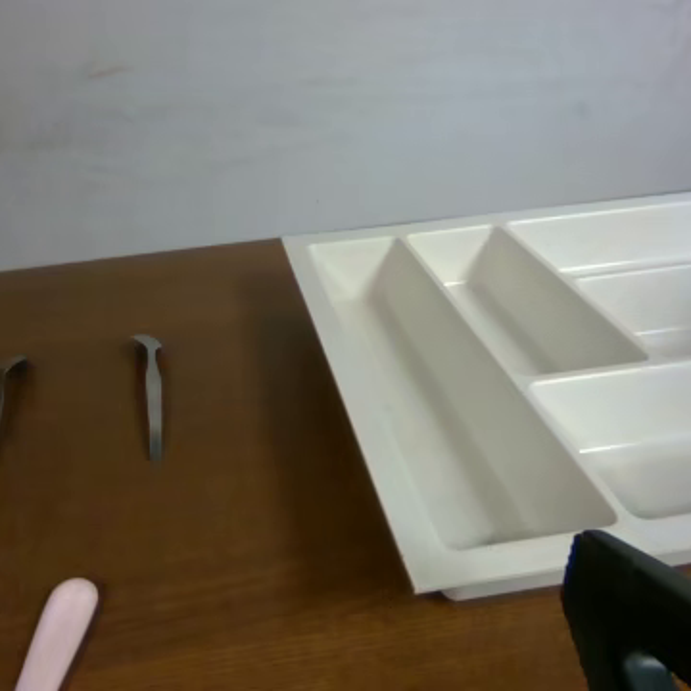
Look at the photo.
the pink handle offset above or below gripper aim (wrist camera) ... 15.2 centimetres down
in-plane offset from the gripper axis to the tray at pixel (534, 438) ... 12.9 centimetres to the right, then 10.4 centimetres down
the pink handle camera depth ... 27.5 centimetres
